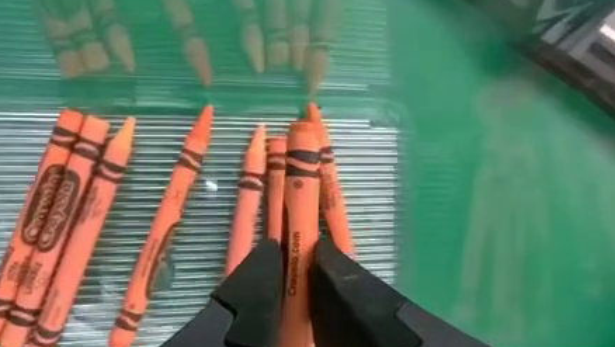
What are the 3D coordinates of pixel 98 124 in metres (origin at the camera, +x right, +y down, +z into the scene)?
(-0.074, -0.018, 0.156)

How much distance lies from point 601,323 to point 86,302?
231mm

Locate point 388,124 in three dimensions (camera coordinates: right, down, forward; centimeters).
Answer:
(3.3, -2.1, 19.9)

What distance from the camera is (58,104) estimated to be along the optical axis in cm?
16.1

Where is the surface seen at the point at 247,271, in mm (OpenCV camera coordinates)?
(-11, 18, 85)

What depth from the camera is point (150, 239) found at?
0.160 m

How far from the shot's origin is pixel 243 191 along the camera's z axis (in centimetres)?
16.8

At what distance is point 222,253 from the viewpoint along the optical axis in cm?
17.3

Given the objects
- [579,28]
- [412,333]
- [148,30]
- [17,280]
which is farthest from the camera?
[579,28]

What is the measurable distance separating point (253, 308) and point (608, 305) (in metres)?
0.223

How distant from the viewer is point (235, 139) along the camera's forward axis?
17.8 centimetres

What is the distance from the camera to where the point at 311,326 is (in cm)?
9.9

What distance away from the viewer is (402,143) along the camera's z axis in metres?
0.200

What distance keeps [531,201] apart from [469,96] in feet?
0.185

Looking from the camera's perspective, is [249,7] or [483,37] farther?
[483,37]

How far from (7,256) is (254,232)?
0.086 meters

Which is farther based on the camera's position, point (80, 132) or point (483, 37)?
point (483, 37)

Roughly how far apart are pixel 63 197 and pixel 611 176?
0.243 meters

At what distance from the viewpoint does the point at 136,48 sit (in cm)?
17.0

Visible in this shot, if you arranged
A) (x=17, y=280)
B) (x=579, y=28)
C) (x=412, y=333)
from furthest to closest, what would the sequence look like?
1. (x=579, y=28)
2. (x=17, y=280)
3. (x=412, y=333)

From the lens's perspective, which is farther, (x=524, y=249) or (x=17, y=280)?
(x=524, y=249)

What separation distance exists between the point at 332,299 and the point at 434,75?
0.148 m

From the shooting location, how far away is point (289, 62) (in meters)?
0.187
